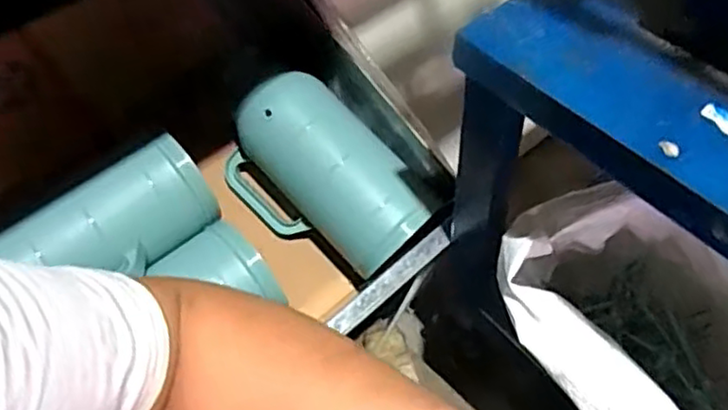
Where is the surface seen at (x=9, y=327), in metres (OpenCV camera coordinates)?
(-0.139, 0.048, 0.270)

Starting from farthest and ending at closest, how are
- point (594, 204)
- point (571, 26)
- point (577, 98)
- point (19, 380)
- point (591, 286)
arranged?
1. point (591, 286)
2. point (594, 204)
3. point (571, 26)
4. point (577, 98)
5. point (19, 380)

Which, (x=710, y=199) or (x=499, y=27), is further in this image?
(x=499, y=27)

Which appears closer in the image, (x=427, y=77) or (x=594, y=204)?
(x=594, y=204)

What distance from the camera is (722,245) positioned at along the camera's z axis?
1.615 ft

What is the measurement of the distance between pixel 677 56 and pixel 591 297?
478 millimetres

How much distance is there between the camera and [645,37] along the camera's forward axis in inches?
23.22

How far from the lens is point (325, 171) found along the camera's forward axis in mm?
891

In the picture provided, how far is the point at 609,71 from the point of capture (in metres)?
0.561

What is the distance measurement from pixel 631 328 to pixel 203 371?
2.424 ft

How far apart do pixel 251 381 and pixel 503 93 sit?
0.384 meters

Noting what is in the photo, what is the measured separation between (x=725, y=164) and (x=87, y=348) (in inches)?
18.01

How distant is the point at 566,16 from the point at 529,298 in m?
0.294

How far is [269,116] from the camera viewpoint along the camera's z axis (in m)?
0.905

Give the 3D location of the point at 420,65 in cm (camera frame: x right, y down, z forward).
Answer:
(9.2, -22.5, 107.3)

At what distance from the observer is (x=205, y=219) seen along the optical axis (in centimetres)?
88.7

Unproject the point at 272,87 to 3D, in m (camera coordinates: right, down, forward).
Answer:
(-0.124, -0.161, 0.917)

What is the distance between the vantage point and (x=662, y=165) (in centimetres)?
50.8

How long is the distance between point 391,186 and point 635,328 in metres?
0.392

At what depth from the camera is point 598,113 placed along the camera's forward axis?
1.746 ft

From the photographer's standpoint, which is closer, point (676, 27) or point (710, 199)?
point (710, 199)

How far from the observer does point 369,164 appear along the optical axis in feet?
2.984

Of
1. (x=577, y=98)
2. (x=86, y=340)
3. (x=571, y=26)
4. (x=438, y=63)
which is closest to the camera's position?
(x=86, y=340)
